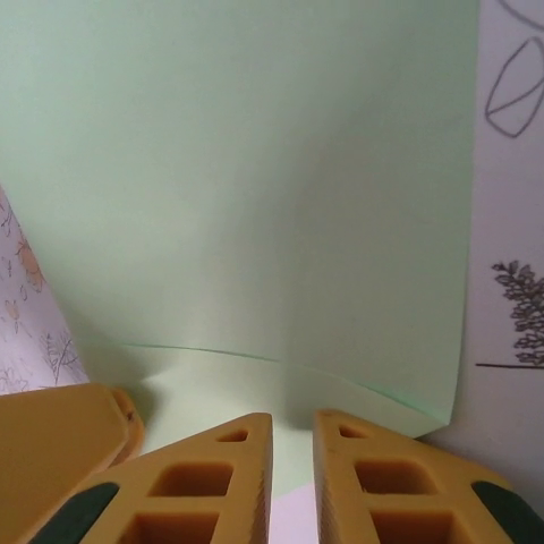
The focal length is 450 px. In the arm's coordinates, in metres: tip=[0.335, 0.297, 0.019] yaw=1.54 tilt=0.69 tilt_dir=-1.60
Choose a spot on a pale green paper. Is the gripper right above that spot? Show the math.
Pale green paper: pixel (236, 176)
Where the gripper would land: (302, 425)
Gap right in the picture ≈ -0.016 m
Gap up in the picture ≈ 0.052 m
Picture right, in the arm's axes = (cos(yaw), sin(yaw)) = (cos(1.54), sin(1.54)) = (0.031, 1.000)
Picture up, in the arm's axes = (-sin(yaw), cos(yaw)) = (-1.000, 0.031)
Move = gap right × picture right + gap up × picture up = -0.016 × (0.031, 1.000) + 0.052 × (-1.000, 0.031) = (-0.052, -0.014) m
Goal = tip + move = (0.335, 0.297) + (-0.052, -0.014) = (0.283, 0.283) m
Length of the move = √((-0.052)² + (-0.014)²) = 0.054 m
Lined up (within 0.02 m)? 0.054 ≥ 0.02, so no
